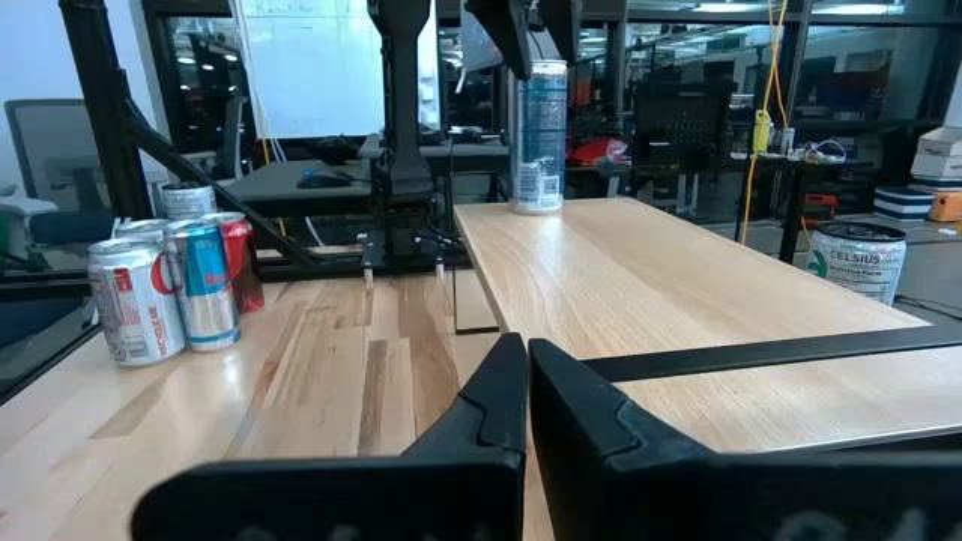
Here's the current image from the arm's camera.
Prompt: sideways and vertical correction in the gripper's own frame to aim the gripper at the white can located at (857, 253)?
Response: 24.7 centimeters right, 5.2 centimeters down

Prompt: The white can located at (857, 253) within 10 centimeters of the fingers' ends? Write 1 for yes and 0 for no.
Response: 0

